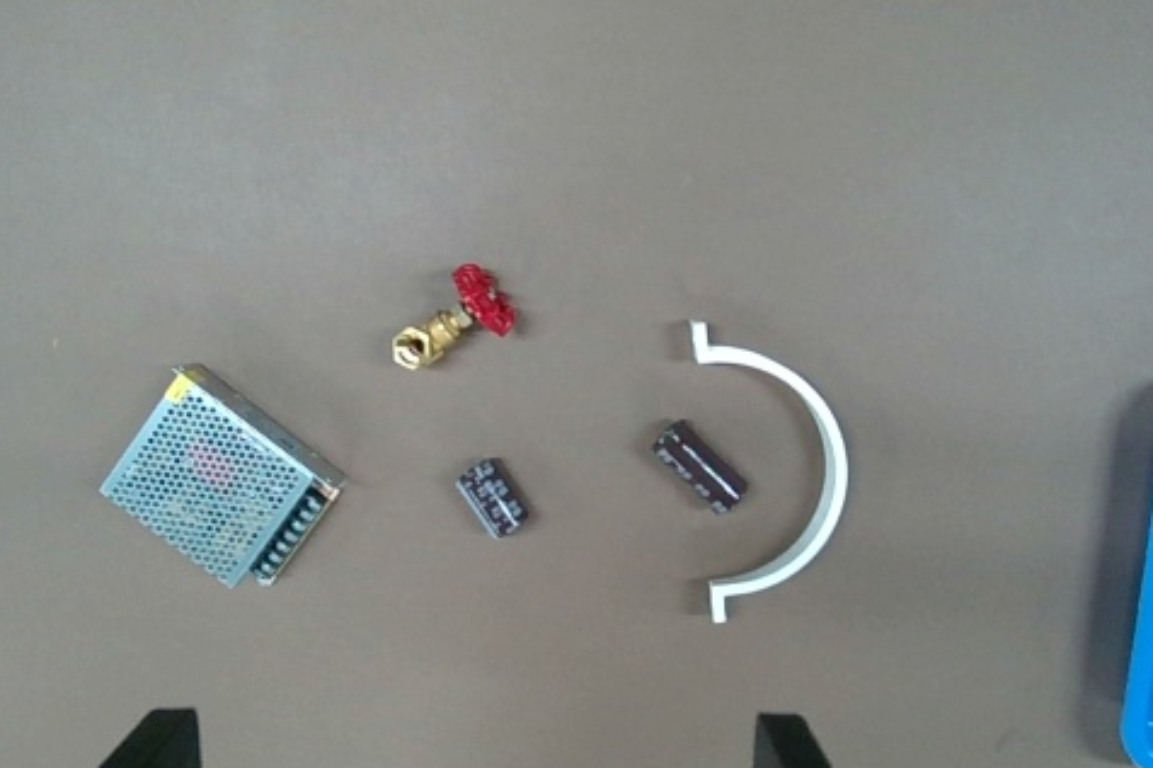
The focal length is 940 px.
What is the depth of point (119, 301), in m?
0.632
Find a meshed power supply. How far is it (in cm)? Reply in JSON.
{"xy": [214, 473], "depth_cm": 61.0}
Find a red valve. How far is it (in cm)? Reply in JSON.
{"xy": [483, 296], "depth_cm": 57.5}
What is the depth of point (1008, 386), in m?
0.609
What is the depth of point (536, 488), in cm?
63.5
